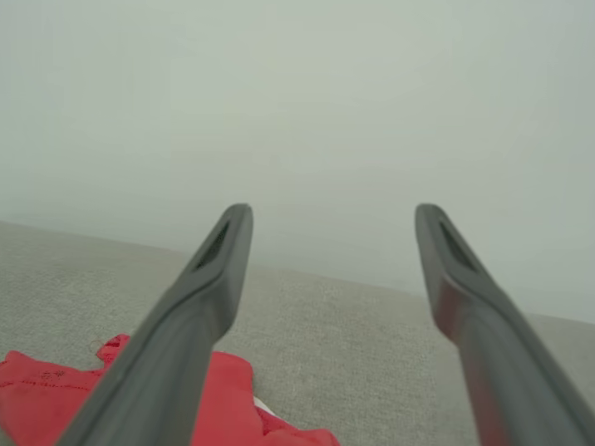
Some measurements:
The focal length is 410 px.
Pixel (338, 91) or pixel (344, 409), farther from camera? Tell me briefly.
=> My answer is pixel (338, 91).
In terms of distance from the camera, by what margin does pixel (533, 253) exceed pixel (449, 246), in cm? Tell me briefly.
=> Roughly 52.9 cm farther from the camera.
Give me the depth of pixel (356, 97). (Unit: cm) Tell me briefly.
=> 59.9 cm or so.
